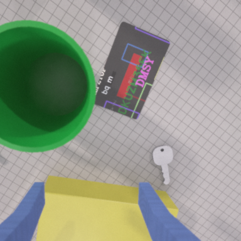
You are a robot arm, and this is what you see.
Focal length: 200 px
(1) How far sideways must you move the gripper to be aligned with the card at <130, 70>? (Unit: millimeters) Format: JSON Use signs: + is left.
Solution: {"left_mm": -39}
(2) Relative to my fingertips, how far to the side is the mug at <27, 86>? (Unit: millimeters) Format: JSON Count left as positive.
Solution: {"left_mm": 65}
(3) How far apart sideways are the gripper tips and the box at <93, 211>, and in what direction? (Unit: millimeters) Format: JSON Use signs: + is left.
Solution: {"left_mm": -2}
